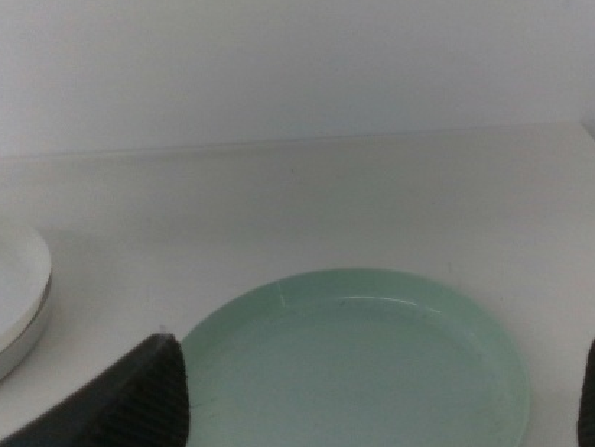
### Distance of the spot at pixel (210,265) from the lens? In mm, please. Digits only.
474

### Is the spot at pixel (465,427) nearer to the camera than the spot at pixel (504,216), or the other way round?
spot at pixel (465,427)

### What's the camera depth reading for the spot at pixel (581,33)? In mm, please. Digits only.
583

